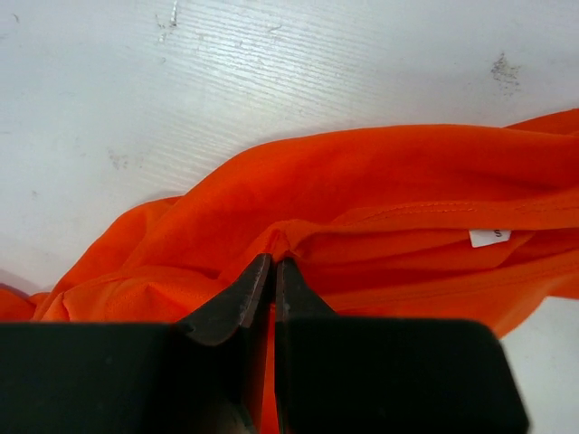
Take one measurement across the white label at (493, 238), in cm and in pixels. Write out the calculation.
Physical size: about 1.9 cm
Opposite edges: (469, 238), (508, 238)
Apparent size = 508 - 469 = 39 px
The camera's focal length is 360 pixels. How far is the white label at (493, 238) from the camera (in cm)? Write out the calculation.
Distance = focal length * physical size / apparent size = 360 * 1.9 / 39 = 17.5 cm
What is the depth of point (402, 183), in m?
0.18
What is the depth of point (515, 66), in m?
0.20
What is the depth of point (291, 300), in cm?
9.4
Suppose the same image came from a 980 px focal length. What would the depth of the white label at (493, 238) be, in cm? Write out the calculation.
Distance = focal length * physical size / apparent size = 980 * 1.9 / 39 = 47.7 cm
